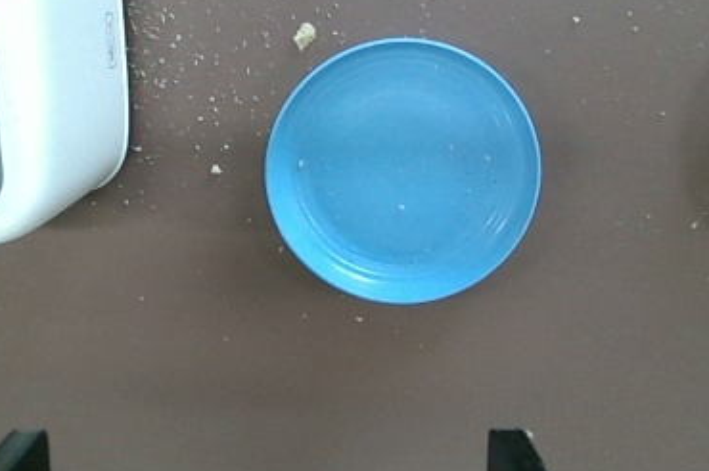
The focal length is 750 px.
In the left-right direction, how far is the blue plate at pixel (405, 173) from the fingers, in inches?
2.9 in to the right
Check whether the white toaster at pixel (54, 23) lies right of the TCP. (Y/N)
N
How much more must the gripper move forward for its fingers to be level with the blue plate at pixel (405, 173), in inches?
15.5 in
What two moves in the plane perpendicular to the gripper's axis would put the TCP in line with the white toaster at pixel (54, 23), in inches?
5.5 in to the left, 4.7 in up
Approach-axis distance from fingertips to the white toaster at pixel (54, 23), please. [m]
0.265 m
